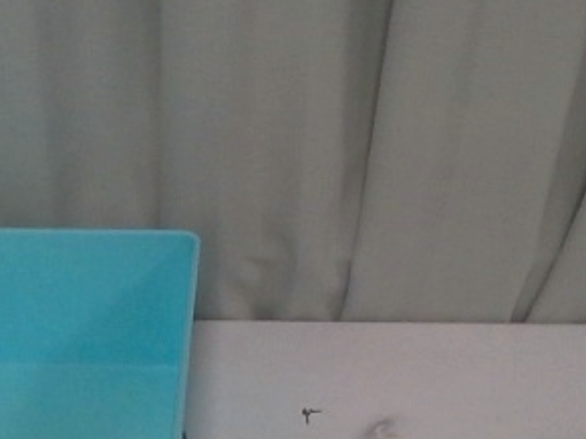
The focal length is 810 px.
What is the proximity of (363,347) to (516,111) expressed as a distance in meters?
0.19

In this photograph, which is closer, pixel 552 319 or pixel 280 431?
pixel 280 431

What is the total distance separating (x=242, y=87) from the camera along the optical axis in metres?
0.50

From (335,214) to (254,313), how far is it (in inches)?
4.04

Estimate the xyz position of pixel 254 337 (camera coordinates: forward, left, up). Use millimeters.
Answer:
(585, 28, -86)

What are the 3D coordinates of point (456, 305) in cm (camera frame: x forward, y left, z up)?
(60.8, -12.1, -6.4)

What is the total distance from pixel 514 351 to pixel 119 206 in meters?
0.30

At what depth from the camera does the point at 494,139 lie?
527mm

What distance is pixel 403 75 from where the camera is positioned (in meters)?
0.50

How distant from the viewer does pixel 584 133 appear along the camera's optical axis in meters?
0.54

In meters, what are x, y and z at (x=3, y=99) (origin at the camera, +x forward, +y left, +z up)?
(0.490, 0.178, 0.074)

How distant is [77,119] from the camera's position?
505 millimetres

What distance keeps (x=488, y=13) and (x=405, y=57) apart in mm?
51

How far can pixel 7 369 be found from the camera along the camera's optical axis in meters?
0.53

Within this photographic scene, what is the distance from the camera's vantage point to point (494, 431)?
1.667 feet

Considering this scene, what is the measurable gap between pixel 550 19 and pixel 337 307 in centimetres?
24.1

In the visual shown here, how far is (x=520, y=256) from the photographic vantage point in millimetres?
583

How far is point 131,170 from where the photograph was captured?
1.733 ft

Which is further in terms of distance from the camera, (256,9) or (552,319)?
(552,319)

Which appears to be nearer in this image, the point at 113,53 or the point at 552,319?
the point at 113,53

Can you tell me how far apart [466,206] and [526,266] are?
0.07 meters
